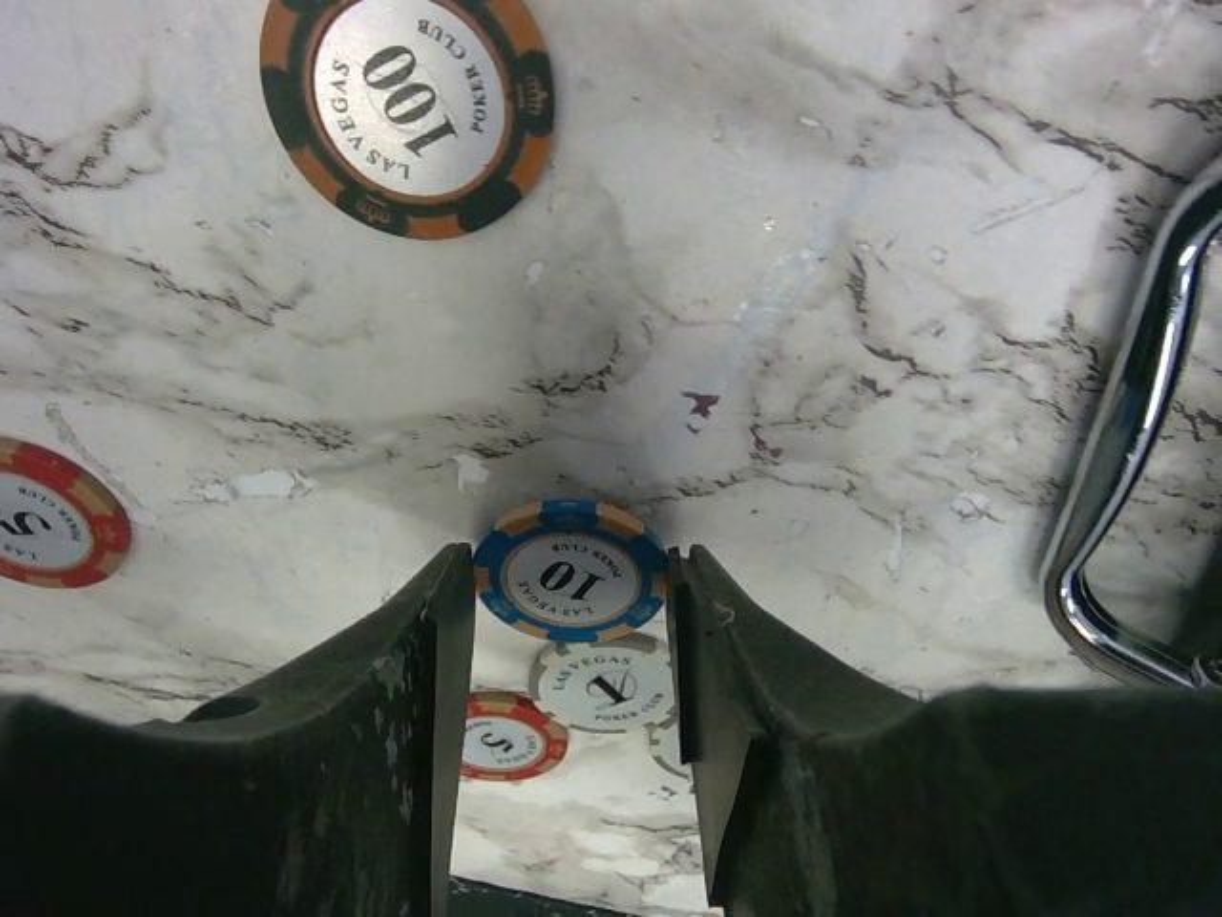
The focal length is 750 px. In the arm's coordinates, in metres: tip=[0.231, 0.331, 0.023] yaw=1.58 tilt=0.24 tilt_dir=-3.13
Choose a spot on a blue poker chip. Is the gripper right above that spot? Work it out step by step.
Blue poker chip: at (569, 572)
Spot straight below the gripper: (587, 562)
Offset right in the image ≈ -0.004 m
Offset up in the image ≈ -0.001 m
Image right, in the arm's axes = (cos(yaw), sin(yaw)) = (cos(1.58), sin(1.58)) = (-0.009, 1.000)
Image up, in the arm's axes = (-sin(yaw), cos(yaw)) = (-1.000, -0.009)
Move = offset right × image right + offset up × image up = -0.004 × (-0.009, 1.000) + (-0.001) × (-1.000, -0.009) = (0.001, -0.004) m
New position = tip + move = (0.231, 0.331) + (0.001, -0.004) = (0.232, 0.327) m
Length of the move = √(0.001² + (-0.004)²) = 0.004 m
Lined up (within 0.02 m)? 0.004 < 0.02, so yes
